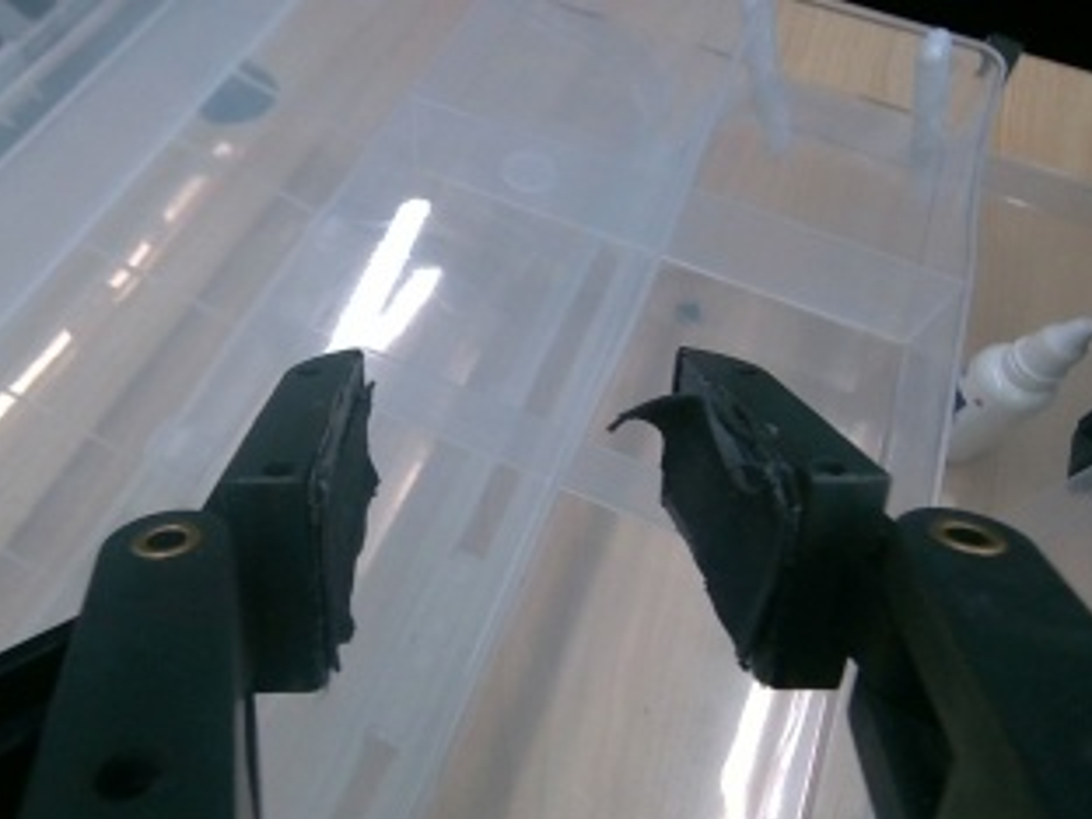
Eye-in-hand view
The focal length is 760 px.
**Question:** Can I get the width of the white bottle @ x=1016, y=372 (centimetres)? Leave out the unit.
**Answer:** 2.9

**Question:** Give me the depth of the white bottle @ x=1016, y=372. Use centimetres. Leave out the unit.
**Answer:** 28.0

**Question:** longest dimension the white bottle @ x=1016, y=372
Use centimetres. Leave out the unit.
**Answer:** 6.2

